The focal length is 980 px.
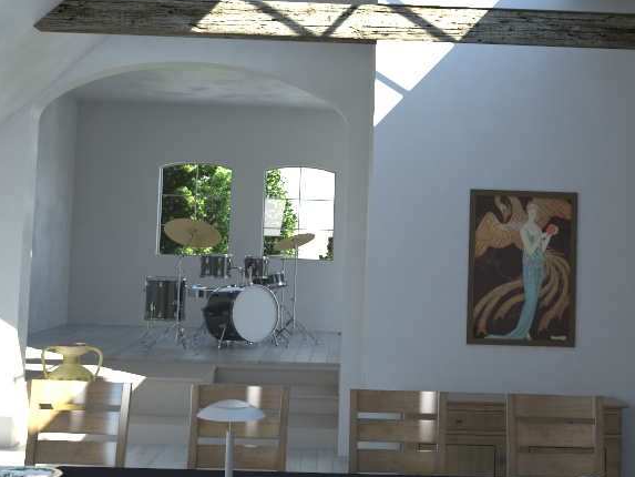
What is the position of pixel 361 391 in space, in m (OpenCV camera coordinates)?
(0.21, 0.72, 4.71)

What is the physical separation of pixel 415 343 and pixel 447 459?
0.80 m

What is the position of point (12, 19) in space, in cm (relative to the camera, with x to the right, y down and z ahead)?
(-198, -143, 643)

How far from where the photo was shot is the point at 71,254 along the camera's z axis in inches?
519

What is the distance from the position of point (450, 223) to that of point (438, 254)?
23 centimetres

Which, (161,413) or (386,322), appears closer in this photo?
(386,322)

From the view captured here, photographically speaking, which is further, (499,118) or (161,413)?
(161,413)

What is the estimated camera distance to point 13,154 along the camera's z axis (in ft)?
26.3

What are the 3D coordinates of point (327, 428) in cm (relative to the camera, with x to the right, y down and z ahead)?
(9, 156, 822)

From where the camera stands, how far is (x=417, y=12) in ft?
21.9

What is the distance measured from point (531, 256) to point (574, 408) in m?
2.07

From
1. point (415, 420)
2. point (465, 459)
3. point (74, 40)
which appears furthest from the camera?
point (74, 40)

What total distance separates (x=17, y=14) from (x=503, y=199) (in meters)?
3.44

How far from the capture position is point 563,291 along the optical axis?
21.7ft

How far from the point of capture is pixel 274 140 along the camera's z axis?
43.1 ft

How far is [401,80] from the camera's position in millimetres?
6661

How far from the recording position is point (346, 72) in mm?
7945

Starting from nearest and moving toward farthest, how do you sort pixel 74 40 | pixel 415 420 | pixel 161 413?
1. pixel 415 420
2. pixel 74 40
3. pixel 161 413

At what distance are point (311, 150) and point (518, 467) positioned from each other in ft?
29.0

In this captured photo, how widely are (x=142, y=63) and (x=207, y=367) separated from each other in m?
3.01

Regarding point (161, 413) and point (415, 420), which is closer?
point (415, 420)

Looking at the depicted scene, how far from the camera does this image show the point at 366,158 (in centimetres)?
794

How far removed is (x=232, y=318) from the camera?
10.6 meters
